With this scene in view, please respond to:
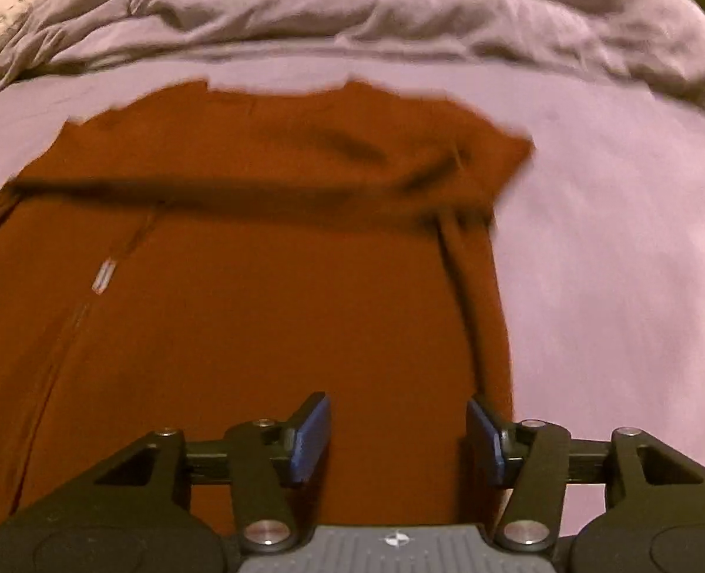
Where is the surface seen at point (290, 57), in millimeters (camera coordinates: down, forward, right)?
(-320, 553, -93)

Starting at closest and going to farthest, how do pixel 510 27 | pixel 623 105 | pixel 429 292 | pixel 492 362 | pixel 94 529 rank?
pixel 94 529
pixel 492 362
pixel 429 292
pixel 623 105
pixel 510 27

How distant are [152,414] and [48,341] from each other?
0.299 feet

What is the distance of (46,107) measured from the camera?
0.53m

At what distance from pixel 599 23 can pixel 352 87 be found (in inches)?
18.11

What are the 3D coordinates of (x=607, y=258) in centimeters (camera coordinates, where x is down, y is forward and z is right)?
(-1.9, 25.4, 16.7)

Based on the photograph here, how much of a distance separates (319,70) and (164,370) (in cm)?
44.8

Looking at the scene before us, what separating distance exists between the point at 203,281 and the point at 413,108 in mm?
267

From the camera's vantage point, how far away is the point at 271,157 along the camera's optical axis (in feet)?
1.07

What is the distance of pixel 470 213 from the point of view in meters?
0.26

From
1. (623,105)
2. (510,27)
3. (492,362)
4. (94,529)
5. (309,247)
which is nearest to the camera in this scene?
(94,529)

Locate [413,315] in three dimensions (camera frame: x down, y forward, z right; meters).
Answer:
(0.015, 0.217, 0.030)

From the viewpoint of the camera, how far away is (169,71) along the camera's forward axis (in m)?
0.56

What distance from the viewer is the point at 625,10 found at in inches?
19.77

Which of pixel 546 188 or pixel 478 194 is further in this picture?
pixel 546 188

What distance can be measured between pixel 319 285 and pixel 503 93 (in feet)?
1.20

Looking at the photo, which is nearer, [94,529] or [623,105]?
[94,529]

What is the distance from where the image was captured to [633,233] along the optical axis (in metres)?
0.27

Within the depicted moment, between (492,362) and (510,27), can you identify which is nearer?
(492,362)

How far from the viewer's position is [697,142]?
15.96 inches

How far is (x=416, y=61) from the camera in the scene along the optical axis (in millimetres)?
538

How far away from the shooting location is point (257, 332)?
0.682 ft

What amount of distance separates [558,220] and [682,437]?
6.85 inches
